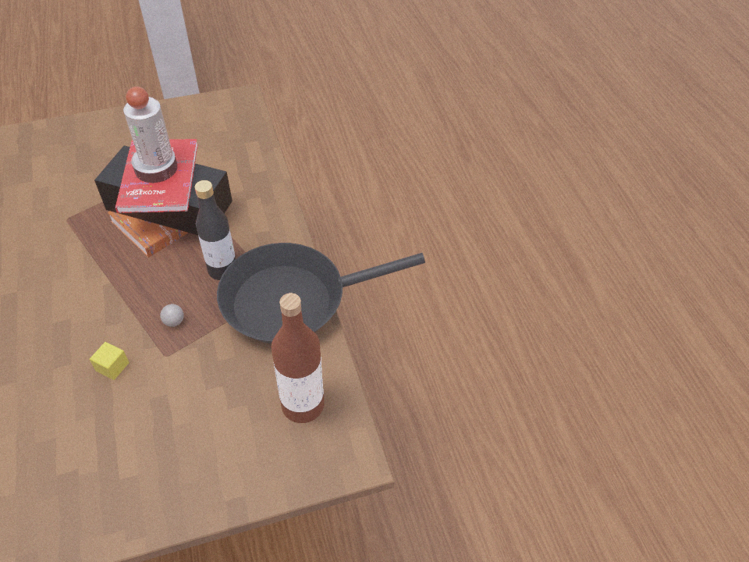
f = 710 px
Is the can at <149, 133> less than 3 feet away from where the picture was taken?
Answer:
Nope.
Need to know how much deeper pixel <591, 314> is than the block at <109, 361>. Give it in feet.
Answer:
3.6 feet.
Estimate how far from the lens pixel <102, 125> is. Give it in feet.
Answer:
5.6 feet.
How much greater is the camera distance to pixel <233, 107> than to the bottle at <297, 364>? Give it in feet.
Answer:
2.3 feet.
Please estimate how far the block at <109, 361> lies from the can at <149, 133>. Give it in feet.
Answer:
1.4 feet.
